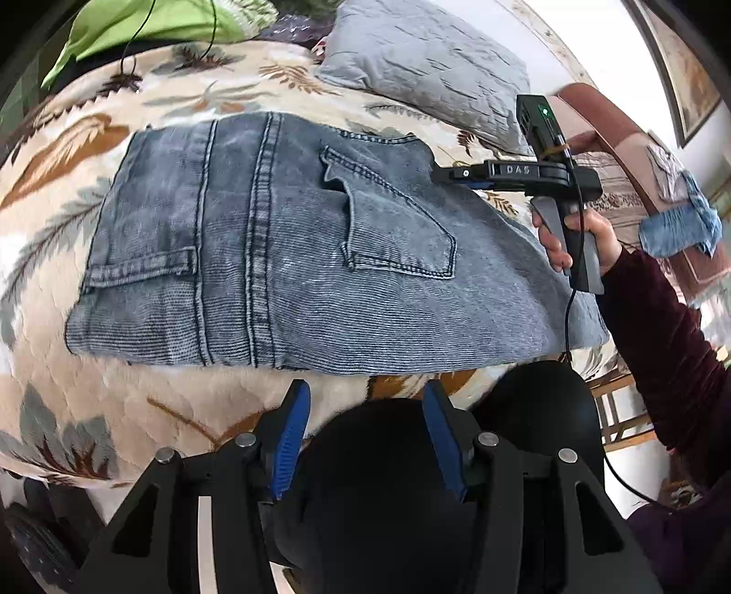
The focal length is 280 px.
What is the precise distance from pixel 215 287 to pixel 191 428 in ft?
0.255

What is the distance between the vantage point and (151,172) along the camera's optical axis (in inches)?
4.29

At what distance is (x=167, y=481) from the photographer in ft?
0.171

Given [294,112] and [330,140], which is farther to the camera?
[294,112]

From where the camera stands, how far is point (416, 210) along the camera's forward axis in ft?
0.772

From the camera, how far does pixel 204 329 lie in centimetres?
10.7

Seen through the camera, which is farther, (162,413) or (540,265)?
(540,265)

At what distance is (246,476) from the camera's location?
0.061 meters

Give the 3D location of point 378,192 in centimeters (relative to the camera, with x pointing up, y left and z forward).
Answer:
(10.0, -1.1, 21.6)

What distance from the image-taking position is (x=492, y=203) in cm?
38.6

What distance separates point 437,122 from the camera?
48.3 cm

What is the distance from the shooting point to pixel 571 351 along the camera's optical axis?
0.337 metres

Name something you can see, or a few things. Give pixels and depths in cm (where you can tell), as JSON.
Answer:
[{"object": "grey quilted pillow", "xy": [429, 68]}, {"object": "pants", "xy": [292, 246], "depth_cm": 13.1}, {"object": "back pocket", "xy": [392, 224], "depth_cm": 17.8}, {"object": "blanket", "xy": [92, 402]}]

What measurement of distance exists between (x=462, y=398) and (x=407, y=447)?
89 mm

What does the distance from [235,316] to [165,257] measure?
0.147 ft

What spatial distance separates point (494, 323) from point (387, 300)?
4.33 inches

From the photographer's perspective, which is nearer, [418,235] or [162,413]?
[162,413]

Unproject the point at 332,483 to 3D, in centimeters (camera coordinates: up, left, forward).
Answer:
(-9.3, 1.7, 13.4)
